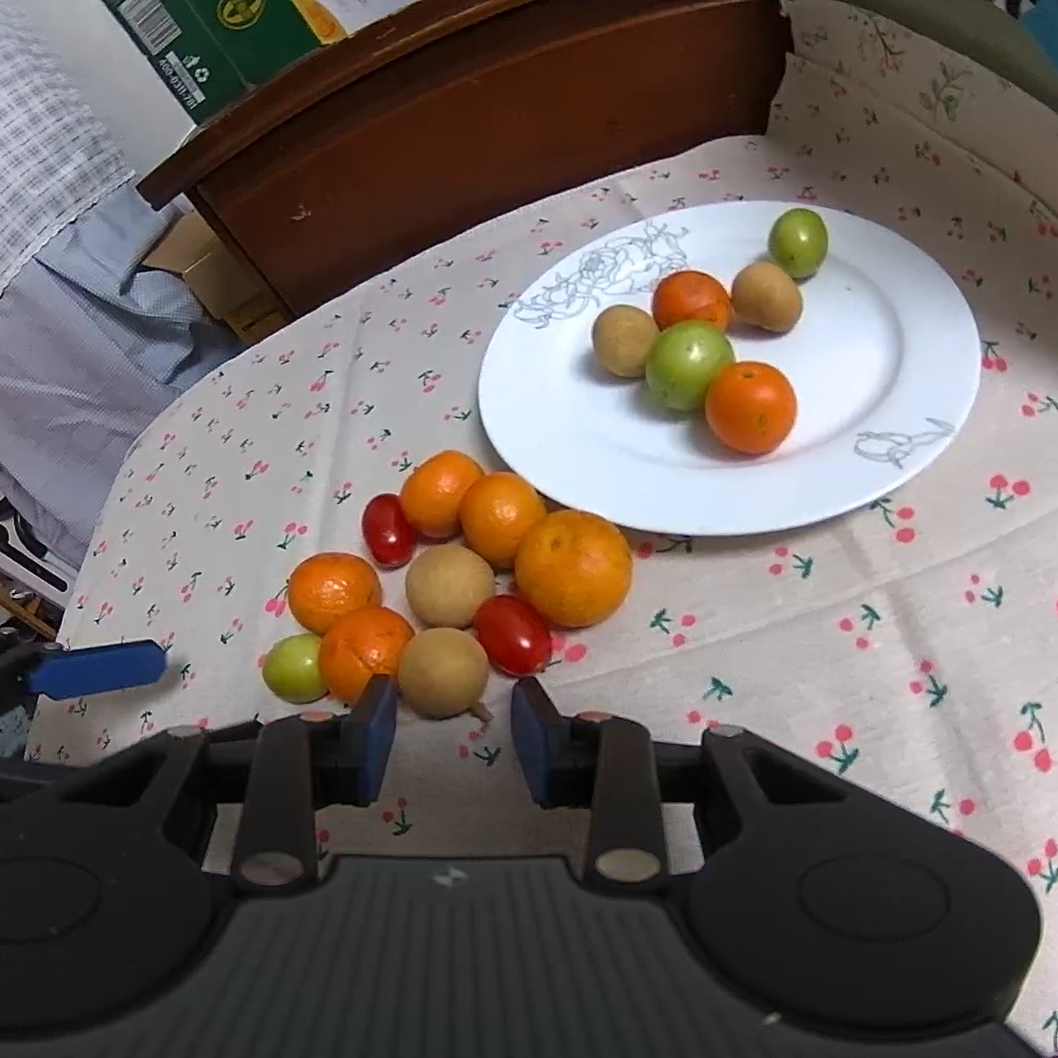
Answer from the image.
To grasp the orange fruit at (571, 563), what opening width is needed? Reply in plain English.
Around 3.4 centimeters across.
Compute the norm of the vector from the orange fruit at (571, 563) to the white plate at (879, 358). Reply in plain English.
14.2 centimeters
